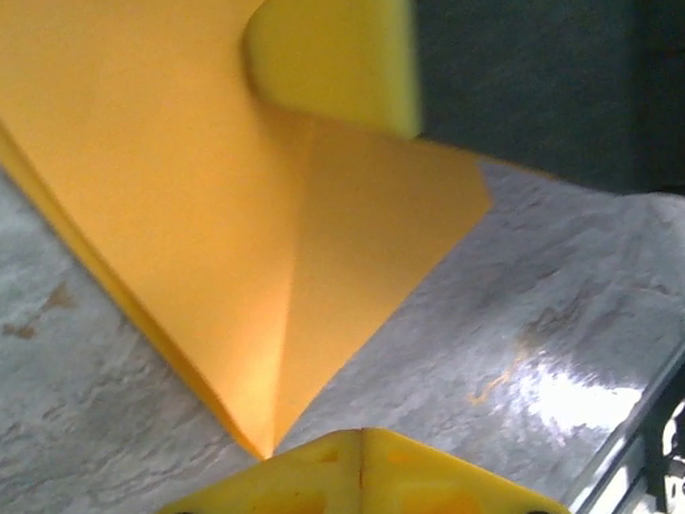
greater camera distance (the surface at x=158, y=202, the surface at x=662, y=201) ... surface at x=662, y=201
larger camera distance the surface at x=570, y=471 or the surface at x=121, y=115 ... surface at x=570, y=471
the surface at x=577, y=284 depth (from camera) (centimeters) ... 20.1
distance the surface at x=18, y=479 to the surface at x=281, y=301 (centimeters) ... 5.7
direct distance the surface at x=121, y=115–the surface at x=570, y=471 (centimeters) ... 22.1
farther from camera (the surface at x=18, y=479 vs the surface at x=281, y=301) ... surface at x=281, y=301
